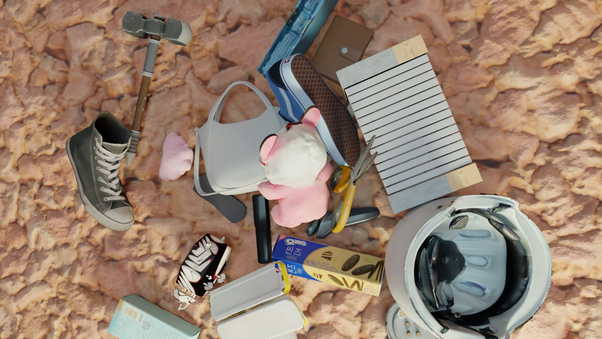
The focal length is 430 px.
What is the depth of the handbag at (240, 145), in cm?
83.8
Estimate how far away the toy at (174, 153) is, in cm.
87.5
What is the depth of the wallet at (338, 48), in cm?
84.5
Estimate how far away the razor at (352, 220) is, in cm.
81.7
